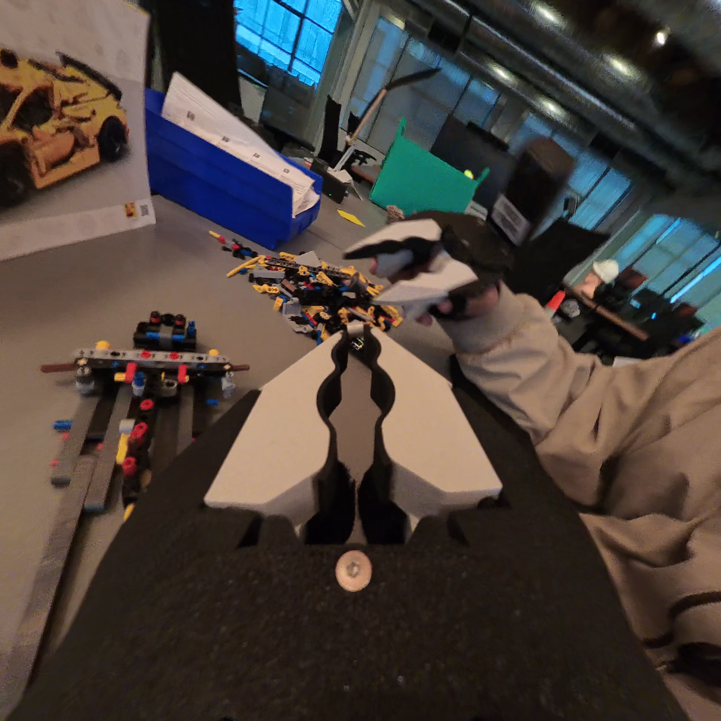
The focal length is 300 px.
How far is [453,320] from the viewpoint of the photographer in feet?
1.180

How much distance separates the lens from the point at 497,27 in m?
4.098

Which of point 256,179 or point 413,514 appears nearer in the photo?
point 413,514

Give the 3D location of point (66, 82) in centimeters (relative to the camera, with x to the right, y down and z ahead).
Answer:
(-23.4, -22.1, 24.1)

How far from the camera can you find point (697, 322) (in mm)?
3380

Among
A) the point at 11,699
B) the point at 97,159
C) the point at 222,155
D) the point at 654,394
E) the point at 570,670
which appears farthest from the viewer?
the point at 222,155

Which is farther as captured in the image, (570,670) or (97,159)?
(97,159)

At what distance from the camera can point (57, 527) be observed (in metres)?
0.139

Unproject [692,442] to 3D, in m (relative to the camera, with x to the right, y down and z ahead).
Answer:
(0.306, 0.076, 0.279)

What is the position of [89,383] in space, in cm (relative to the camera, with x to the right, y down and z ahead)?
(-16.5, 1.4, 18.4)

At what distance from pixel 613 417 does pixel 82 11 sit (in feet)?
2.021

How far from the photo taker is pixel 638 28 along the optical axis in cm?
323.3

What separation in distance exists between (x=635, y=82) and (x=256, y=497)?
230.24 inches

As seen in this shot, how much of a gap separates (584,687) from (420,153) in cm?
145.8

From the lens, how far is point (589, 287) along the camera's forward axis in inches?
122.57

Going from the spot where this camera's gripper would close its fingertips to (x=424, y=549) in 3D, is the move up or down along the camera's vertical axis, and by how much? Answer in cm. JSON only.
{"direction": "down", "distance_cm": 4.7}

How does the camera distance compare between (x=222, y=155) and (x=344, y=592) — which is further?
(x=222, y=155)

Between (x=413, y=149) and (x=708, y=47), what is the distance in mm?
3281

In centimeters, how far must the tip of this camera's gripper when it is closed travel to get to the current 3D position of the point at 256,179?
37.8

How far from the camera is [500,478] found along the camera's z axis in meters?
0.068

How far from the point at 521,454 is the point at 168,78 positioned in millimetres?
1424

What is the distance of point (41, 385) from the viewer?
0.185 m

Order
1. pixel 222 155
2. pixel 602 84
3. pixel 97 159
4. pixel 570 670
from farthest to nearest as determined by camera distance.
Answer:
1. pixel 602 84
2. pixel 222 155
3. pixel 97 159
4. pixel 570 670

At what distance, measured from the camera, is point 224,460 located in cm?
7.2

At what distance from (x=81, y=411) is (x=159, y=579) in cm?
18.2

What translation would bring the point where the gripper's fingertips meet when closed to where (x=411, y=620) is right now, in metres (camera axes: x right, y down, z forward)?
(0.008, 0.053, -0.108)

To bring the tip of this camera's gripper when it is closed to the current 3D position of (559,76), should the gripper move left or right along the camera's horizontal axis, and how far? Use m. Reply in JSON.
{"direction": "right", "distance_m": 2.706}
